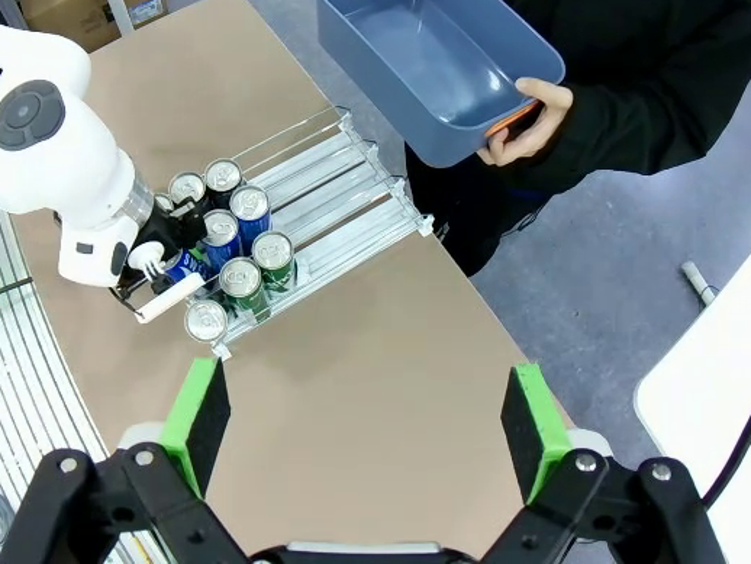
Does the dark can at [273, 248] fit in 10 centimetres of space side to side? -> yep
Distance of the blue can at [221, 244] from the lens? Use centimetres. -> Looks like 64.0 centimetres.
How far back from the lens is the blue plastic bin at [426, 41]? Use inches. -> I'd say 25.8 inches.
